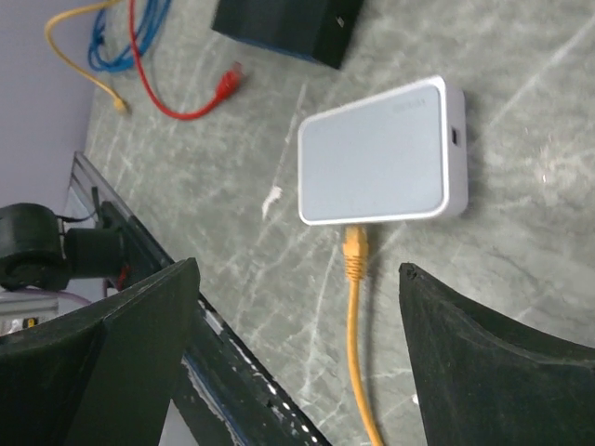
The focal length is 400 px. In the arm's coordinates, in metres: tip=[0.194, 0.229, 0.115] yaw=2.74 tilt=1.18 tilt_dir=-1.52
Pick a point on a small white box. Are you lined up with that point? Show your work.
Small white box: at (381, 146)
Spot straight below the gripper: (435, 270)
Offset right in the image ~ -0.015 m
Offset up in the image ~ 0.066 m
Image right, in the arm's axes = (cos(yaw), sin(yaw)) = (cos(2.74), sin(2.74)) = (-0.920, 0.391)
Image up, in the arm's axes = (-sin(yaw), cos(yaw)) = (-0.391, -0.920)
Move = offset right * image right + offset up * image up = -0.015 * (-0.920, 0.391) + 0.066 * (-0.391, -0.920) = (-0.012, -0.067) m
New position = tip + move = (0.194, 0.229) + (-0.012, -0.067) = (0.182, 0.162) m
Distance to move = sqrt((-0.012)**2 + (-0.067)**2) = 0.068 m
Lined up (within 0.02 m)? 0.068 >= 0.02, so no
